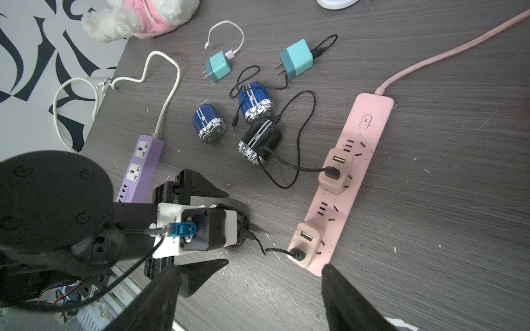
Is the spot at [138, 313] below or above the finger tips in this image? below
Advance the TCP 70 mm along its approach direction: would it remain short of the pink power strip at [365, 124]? yes
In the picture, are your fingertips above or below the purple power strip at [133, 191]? below
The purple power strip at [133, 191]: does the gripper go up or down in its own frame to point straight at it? down
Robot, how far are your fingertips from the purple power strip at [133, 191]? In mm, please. 392
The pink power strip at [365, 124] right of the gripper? yes
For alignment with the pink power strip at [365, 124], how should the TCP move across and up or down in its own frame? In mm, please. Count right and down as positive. (141, -26)
